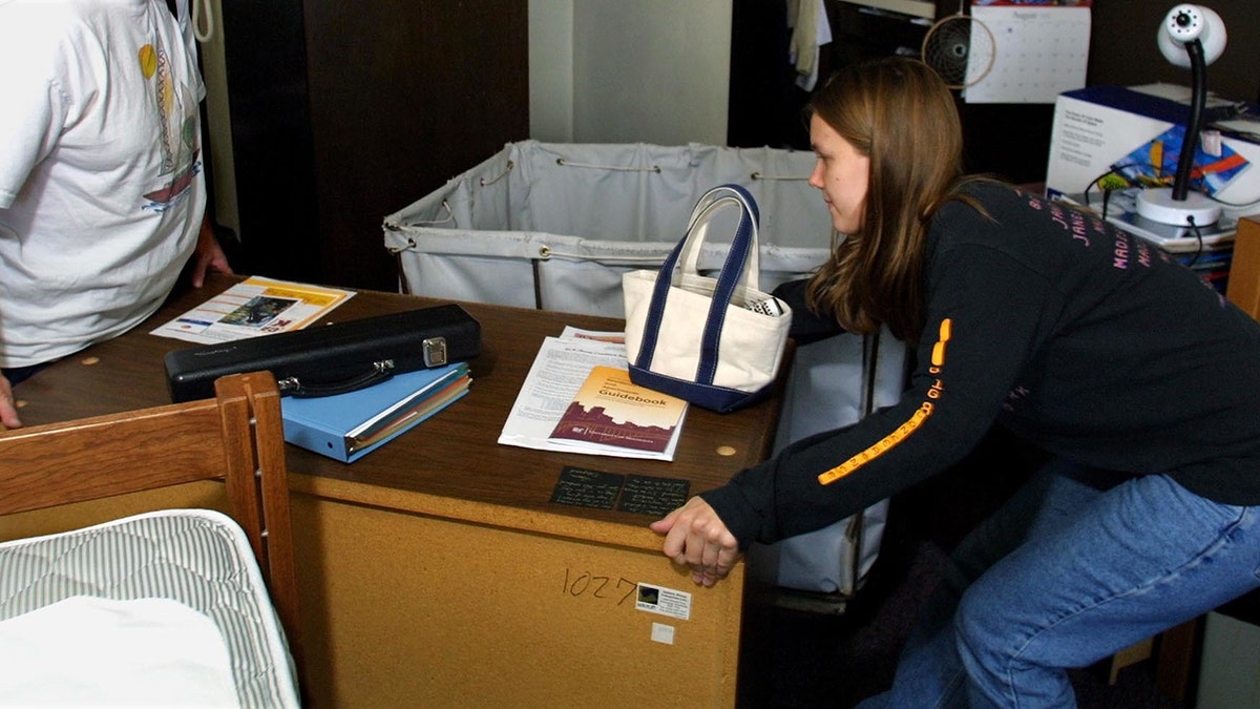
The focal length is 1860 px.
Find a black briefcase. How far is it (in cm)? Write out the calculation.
Position in the image: (332, 353)
Endpoints: (168, 376), (480, 333)
Size in pixels = √((480 − 168)² + (376 − 333)²) = 315 px
True size ≈ 46.2 cm
Distance = focal length × true size / size in pixels = 1860 × 46.2 / 315 = 272.8 cm
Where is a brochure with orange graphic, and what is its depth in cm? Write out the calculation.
Position in the image: (620, 414)
Endpoints: (565, 410), (681, 419)
Size in pixels = √((681 − 565)² + (419 − 410)²) = 116 px
True size ≈ 17.2 cm
Distance = focal length × true size / size in pixels = 1860 × 17.2 / 116 = 275.8 cm
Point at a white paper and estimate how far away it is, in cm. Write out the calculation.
Position in the image: (253, 311)
Endpoints: (150, 333), (352, 293)
Size in pixels = √((352 − 150)² + (333 − 293)²) = 206 px
True size ≈ 33.7 cm
Distance = focal length × true size / size in pixels = 1860 × 33.7 / 206 = 304.3 cm
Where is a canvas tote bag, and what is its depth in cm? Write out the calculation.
Position in the image: (707, 315)
Endpoints: (699, 403), (719, 187)
Size in pixels = √((719 − 699)² + (403 − 187)²) = 217 px
True size ≈ 31.7 cm
Distance = focal length × true size / size in pixels = 1860 × 31.7 / 217 = 271.7 cm
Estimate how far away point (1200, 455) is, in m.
2.541
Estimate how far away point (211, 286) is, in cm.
317.4
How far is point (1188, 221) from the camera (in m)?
3.224
